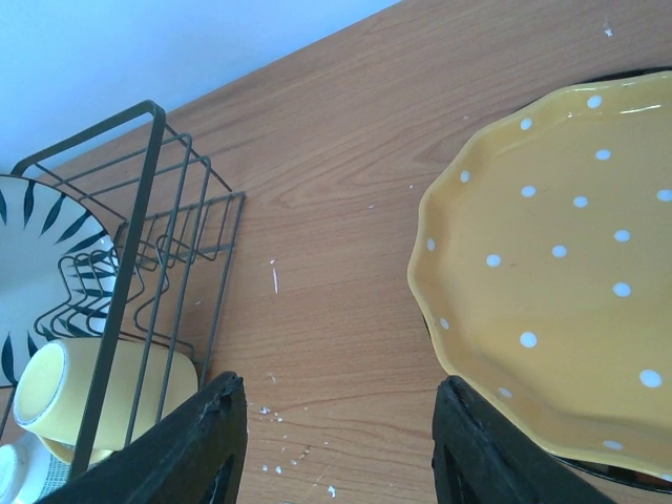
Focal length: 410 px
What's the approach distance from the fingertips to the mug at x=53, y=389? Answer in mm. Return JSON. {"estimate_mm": 121}
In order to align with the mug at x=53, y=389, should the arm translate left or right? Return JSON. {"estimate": "left"}
